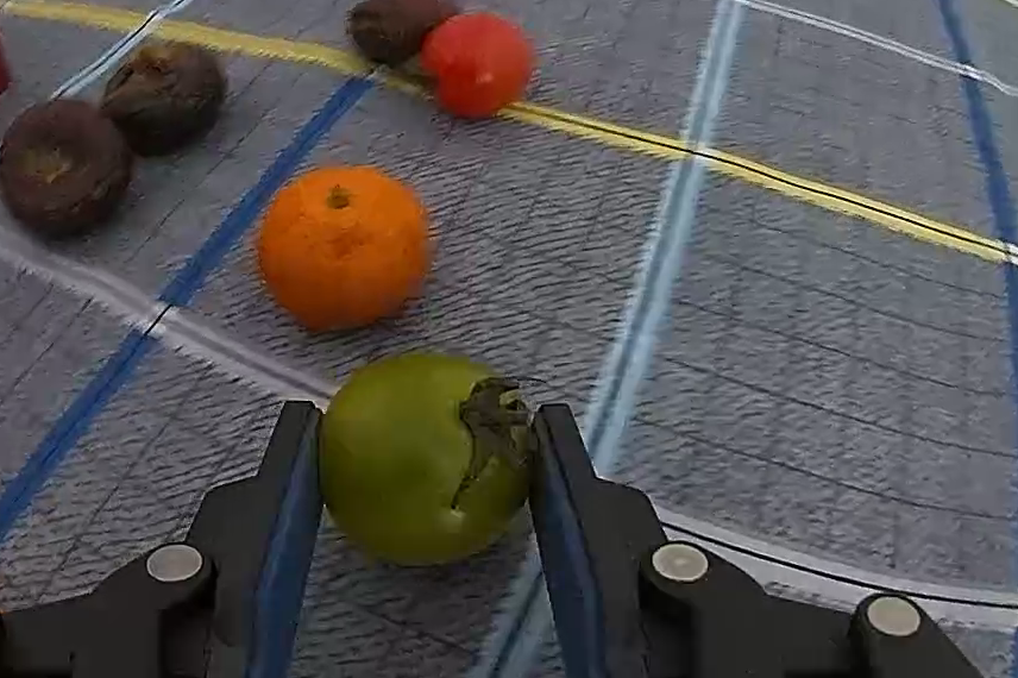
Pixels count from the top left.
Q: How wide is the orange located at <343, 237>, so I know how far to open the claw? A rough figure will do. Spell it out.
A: four centimetres
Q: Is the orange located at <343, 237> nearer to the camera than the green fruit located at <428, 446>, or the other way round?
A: the green fruit
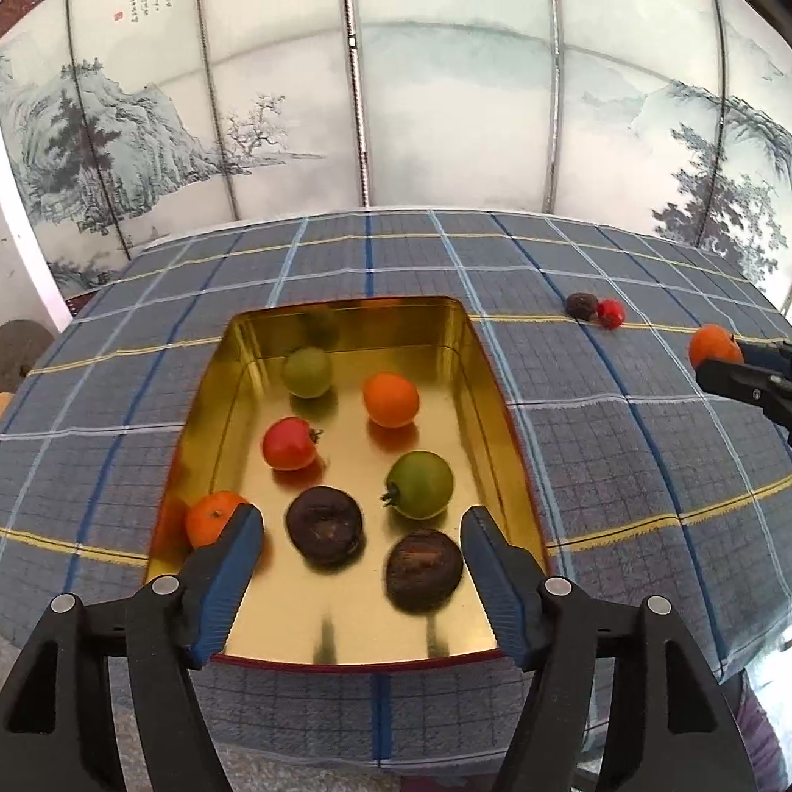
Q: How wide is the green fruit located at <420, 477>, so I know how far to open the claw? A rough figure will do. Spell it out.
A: three centimetres
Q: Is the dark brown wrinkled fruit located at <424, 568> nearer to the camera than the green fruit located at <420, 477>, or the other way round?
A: the dark brown wrinkled fruit
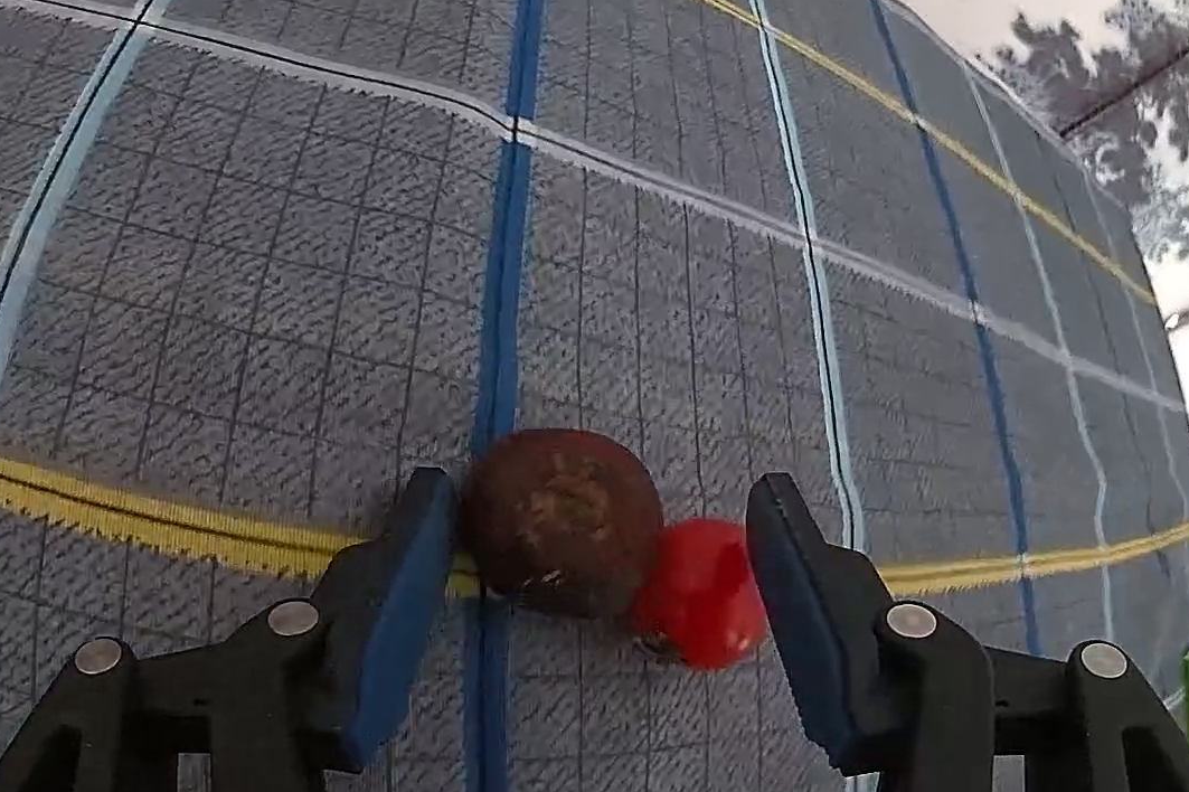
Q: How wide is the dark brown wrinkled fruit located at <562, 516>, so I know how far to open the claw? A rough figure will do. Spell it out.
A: three centimetres
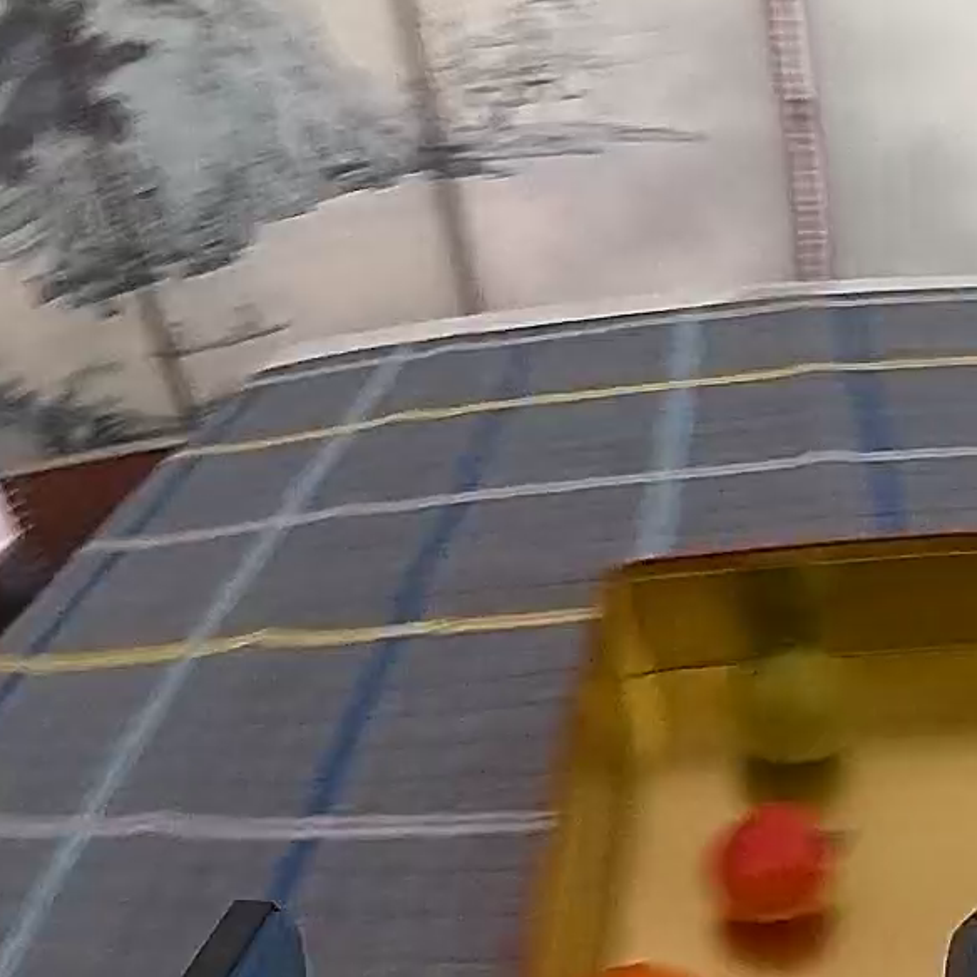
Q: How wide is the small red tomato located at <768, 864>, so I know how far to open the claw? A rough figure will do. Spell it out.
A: three centimetres
